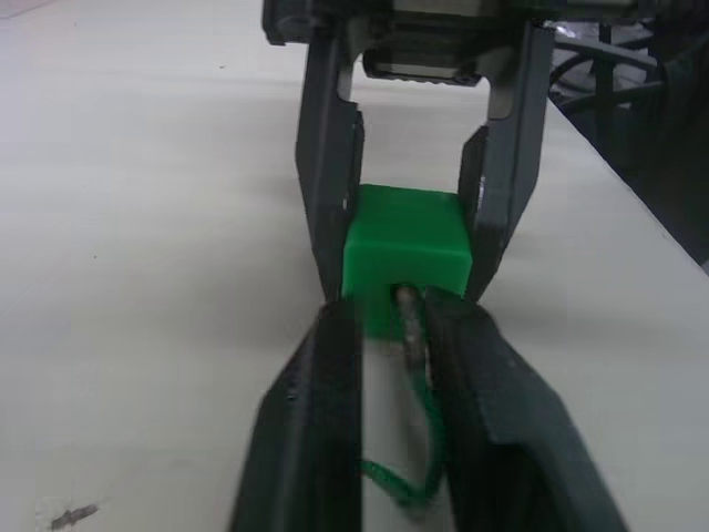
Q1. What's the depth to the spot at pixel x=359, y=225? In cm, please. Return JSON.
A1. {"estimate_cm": 10.2}

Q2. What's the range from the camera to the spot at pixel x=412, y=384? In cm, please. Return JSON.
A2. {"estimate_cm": 9.1}

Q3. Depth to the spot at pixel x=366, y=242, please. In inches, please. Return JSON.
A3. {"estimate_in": 3.8}

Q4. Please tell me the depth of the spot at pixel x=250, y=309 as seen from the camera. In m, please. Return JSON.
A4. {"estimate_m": 0.117}

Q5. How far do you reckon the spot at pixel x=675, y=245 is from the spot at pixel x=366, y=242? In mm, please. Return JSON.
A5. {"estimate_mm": 125}

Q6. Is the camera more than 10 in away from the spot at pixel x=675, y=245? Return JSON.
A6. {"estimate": false}

